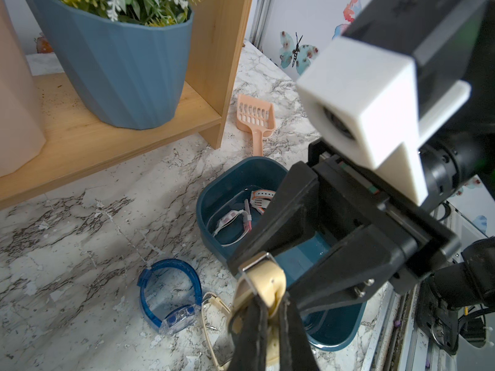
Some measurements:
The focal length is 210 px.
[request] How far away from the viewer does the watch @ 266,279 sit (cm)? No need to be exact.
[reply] 9
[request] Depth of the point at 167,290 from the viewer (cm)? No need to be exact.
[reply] 26
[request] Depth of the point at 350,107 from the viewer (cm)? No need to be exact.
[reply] 5
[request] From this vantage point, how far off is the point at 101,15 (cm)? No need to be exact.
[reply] 18
